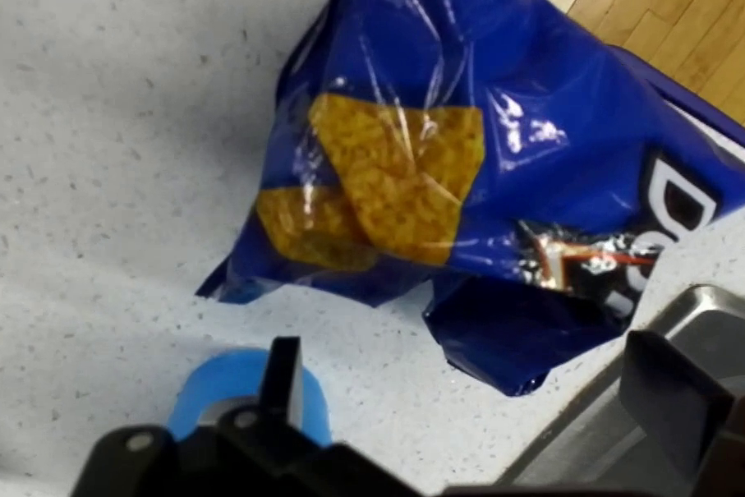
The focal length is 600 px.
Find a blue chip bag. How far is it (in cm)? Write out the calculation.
Location: (489, 169)
Edges: (275, 115), (671, 244)
Size in the image = sqrt((671 - 275)^2 + (244 - 115)^2) = 416 px
Physical size: about 9.2 cm
Distance = focal length * physical size / size in the image = 600 * 9.2 / 416 = 13.3 cm
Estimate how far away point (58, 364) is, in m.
0.225
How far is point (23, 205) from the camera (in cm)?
19.1
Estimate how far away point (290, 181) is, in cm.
12.6
